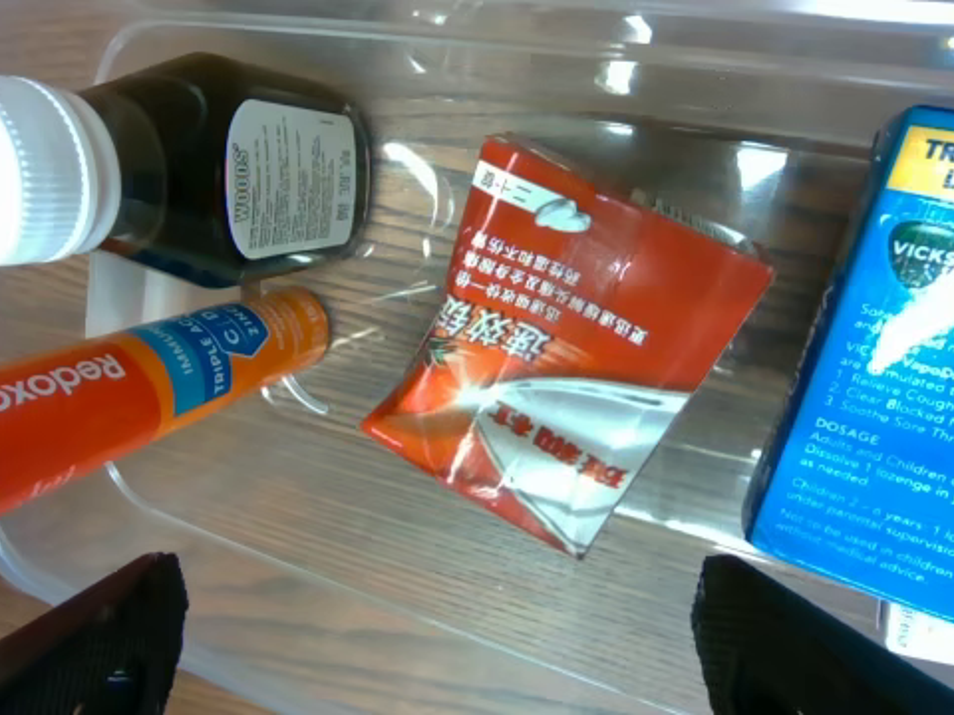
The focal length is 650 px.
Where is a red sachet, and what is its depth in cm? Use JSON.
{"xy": [575, 368], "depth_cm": 15.1}
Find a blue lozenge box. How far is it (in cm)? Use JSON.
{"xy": [933, 338], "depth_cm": 10.2}
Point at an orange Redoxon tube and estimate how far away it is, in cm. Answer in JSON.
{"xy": [60, 406], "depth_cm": 12.1}
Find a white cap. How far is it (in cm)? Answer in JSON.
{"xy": [0, 169], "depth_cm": 9.5}
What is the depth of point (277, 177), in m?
0.151
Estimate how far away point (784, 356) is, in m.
0.171
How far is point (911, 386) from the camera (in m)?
0.105
